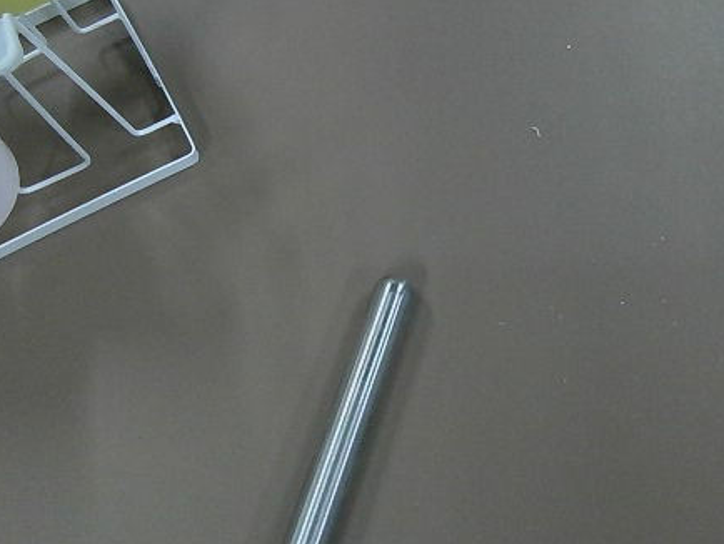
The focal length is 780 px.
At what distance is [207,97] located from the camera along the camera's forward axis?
0.481 metres

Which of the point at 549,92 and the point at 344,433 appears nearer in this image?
the point at 344,433

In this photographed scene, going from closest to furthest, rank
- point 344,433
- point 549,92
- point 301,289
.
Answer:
point 344,433 → point 301,289 → point 549,92

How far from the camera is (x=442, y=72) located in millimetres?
489

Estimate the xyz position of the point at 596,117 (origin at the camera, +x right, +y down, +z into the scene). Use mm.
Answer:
(149, -98, 485)

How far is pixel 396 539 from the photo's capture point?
1.416ft

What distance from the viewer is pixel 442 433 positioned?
44.4 cm

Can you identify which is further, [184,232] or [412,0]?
[412,0]

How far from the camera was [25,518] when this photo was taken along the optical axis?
42.9 cm

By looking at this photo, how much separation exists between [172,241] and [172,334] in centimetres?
5.5

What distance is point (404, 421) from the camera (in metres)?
0.444

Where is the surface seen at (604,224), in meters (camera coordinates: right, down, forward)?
(0.149, -0.029, 0.471)

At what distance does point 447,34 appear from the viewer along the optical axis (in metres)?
0.494

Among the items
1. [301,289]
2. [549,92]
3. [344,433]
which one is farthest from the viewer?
[549,92]

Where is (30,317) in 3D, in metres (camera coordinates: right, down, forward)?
(-0.188, 0.026, 0.451)

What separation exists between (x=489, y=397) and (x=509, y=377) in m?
0.017

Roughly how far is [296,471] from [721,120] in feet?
1.122

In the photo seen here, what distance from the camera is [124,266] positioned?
1.504 feet

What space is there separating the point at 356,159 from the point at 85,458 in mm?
228

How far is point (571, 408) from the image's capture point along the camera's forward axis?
1.470 ft

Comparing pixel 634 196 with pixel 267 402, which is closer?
pixel 267 402

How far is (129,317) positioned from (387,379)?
152 mm

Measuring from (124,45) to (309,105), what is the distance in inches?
4.81
